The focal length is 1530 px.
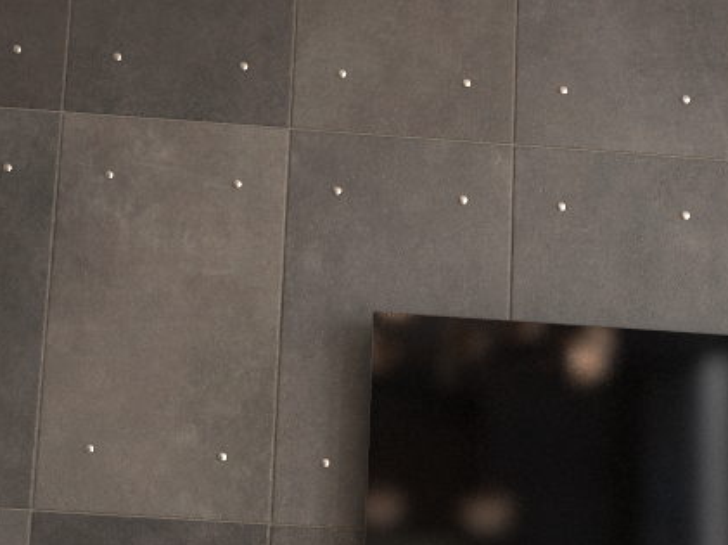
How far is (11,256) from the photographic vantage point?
12.4 ft

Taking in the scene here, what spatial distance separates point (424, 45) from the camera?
407 cm

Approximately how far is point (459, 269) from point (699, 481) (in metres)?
0.79

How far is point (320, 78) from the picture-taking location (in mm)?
4002

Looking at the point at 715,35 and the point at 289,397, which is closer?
the point at 289,397

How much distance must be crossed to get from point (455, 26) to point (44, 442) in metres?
1.53

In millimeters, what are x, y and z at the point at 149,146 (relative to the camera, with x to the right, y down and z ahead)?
(-549, -322, 3895)

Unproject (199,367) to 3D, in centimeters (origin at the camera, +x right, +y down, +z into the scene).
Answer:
(-41, 24, 378)

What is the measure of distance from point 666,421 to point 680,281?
393mm

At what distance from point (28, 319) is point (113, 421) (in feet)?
1.09

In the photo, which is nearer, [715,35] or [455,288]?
[455,288]

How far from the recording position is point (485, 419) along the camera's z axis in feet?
12.4

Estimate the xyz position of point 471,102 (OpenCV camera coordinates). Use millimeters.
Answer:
(276, -439, 4049)

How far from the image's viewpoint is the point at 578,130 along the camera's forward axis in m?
4.07

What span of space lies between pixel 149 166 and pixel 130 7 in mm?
431

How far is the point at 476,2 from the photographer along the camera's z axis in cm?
412

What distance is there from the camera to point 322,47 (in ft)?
13.2

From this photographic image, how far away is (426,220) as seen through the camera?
396 centimetres

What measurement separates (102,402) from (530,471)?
3.49ft

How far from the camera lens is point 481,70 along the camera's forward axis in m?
4.07
